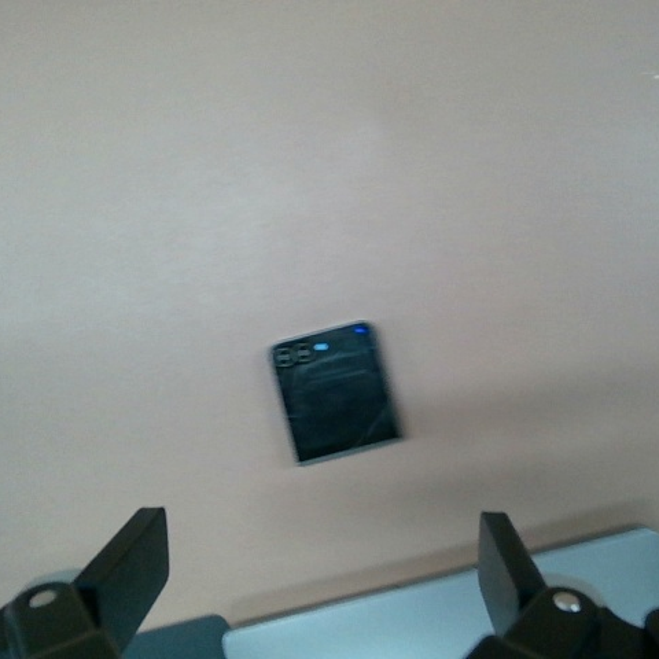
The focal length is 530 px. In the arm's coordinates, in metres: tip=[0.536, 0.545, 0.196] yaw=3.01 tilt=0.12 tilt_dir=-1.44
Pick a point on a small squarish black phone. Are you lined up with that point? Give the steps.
Small squarish black phone: pixel (337, 390)
Where the gripper would land: (353, 419)
Gap right in the image ≈ -0.011 m
Gap up in the image ≈ 0.020 m
Image right, in the arm's axes = (cos(yaw), sin(yaw)) = (cos(3.01), sin(3.01)) = (-0.991, 0.131)
Image up, in the arm's axes = (-sin(yaw), cos(yaw)) = (-0.131, -0.991)
Move = gap right × image right + gap up × image up = -0.011 × (-0.991, 0.131) + 0.020 × (-0.131, -0.991) = (0.008, -0.021) m
Goal = tip + move = (0.536, 0.545) + (0.008, -0.021) = (0.544, 0.524) m
Length of the move = √(0.008² + (-0.021)²) = 0.022 m
Lined up (within 0.02 m)? 0.022 ≥ 0.02, so no
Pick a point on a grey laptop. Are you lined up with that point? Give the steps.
Grey laptop: pixel (471, 617)
Where the gripper would land: (353, 419)
Gap right in the image ≈ 0.077 m
Gap up in the image ≈ -0.133 m
Image right, in the arm's axes = (cos(yaw), sin(yaw)) = (cos(3.01), sin(3.01)) = (-0.991, 0.131)
Image up, in the arm's axes = (-sin(yaw), cos(yaw)) = (-0.131, -0.991)
Move = gap right × image right + gap up × image up = 0.077 × (-0.991, 0.131) + (-0.133) × (-0.131, -0.991) = (-0.059, 0.142) m
Goal = tip + move = (0.536, 0.545) + (-0.059, 0.142) = (0.477, 0.687) m
Length of the move = √((-0.059)² + 0.142²) = 0.154 m
Lined up (within 0.02 m)? 0.154 ≥ 0.02, so no
